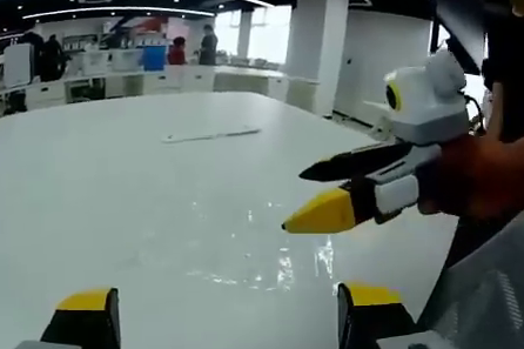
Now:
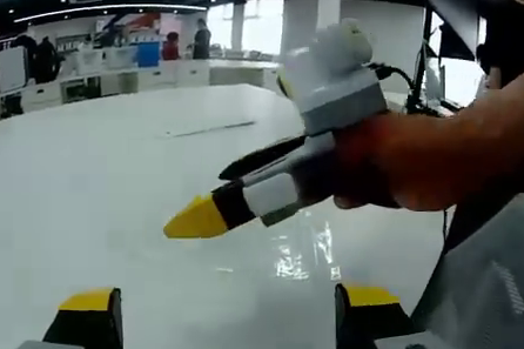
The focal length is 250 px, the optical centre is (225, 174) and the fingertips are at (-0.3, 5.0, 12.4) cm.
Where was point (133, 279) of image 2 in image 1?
[132, 280]
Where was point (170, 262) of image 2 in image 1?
[171, 265]
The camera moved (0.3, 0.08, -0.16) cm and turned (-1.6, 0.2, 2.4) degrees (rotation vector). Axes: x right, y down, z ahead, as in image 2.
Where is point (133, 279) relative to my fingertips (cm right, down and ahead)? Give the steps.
Same point in image 1: (132, 280)
Lens distortion: too large to triangulate
Depth ≈ 23.4 cm
Right of the camera ≈ -9.8 cm
Down from the camera ≈ 11.0 cm
From the fingertips = (right, down, depth) − fingertips = (-9.8, 11.0, 23.4) − (-0.3, 5.0, 12.4) = (-9.5, 6.0, 11.0) cm
Would the fingertips close on that exact spot? no
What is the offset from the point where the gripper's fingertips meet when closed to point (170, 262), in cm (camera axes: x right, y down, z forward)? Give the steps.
Same point in image 1: (171, 265)
Lens distortion: small
Without the rotation = (171, 265) rotated by (1.6, -0.2, -2.4) degrees = (174, 259)
Disparity in x = 174 − 170 = 4 px, too small to triangulate
Depth ≈ 26.0 cm
Right of the camera ≈ -6.1 cm
Down from the camera ≈ 9.8 cm
From the fingertips = (right, down, depth) − fingertips = (-6.1, 9.8, 26.0) − (-0.3, 5.0, 12.4) = (-5.8, 4.8, 13.6) cm
Would the fingertips close on that exact spot? no
